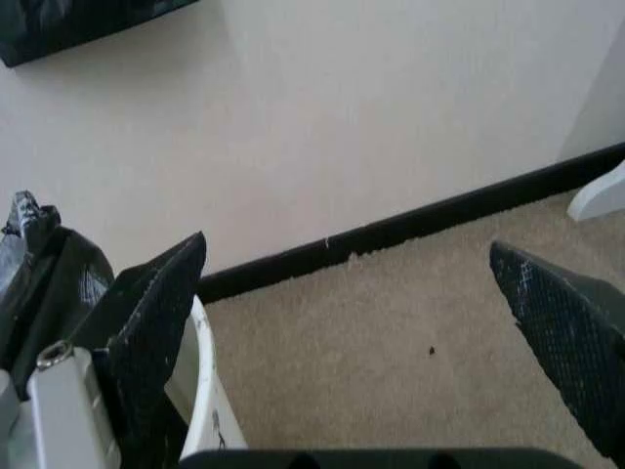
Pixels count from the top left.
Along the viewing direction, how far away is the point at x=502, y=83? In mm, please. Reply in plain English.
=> The z-distance from the camera to the point at x=502, y=83 is 528mm.
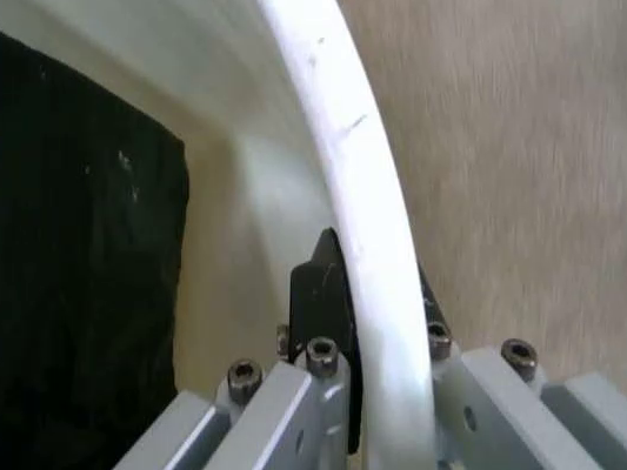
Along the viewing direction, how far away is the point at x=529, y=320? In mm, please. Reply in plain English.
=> The z-distance from the camera to the point at x=529, y=320 is 397mm.
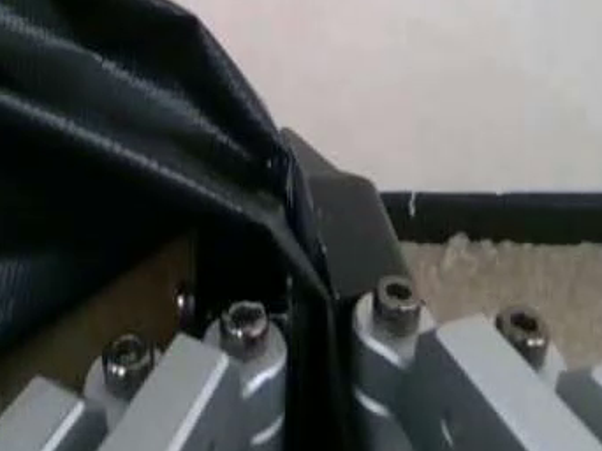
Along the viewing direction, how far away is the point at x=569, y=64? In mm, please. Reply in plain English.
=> The z-distance from the camera to the point at x=569, y=64 is 459mm.
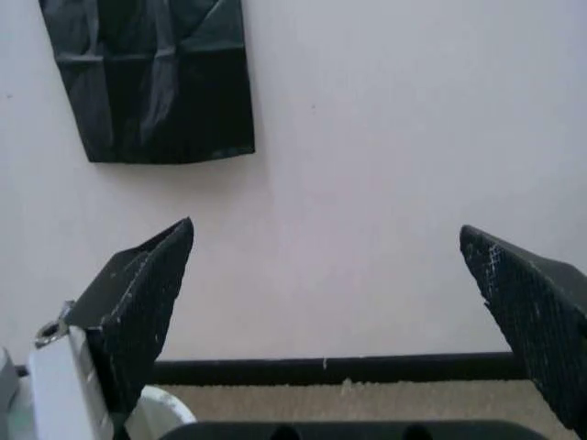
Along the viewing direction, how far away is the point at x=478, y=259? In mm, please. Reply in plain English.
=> The z-distance from the camera to the point at x=478, y=259 is 105mm.
